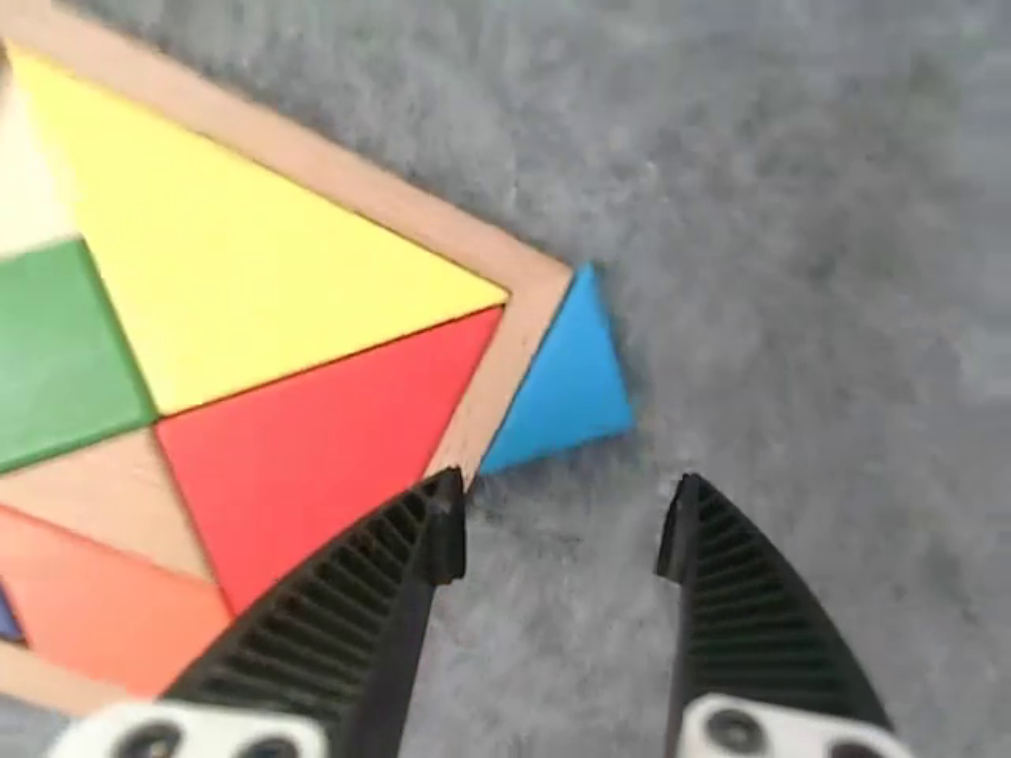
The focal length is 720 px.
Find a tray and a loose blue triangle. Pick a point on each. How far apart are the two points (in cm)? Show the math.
Tray: pixel (316, 172), depth ≈ 14.0 cm
Loose blue triangle: pixel (561, 379), depth ≈ 15.1 cm
Gap in the image plane ≈ 6.3 cm
Depth gap = 15.1 − 14.0 = 1.1 cm
Straight-line distance = √(gap in the image plane² + depth gap²) = √(6.3² + 1.1²) = 6.4 cm
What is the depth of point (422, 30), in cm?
14.3
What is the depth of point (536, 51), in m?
0.15
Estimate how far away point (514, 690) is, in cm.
16.7
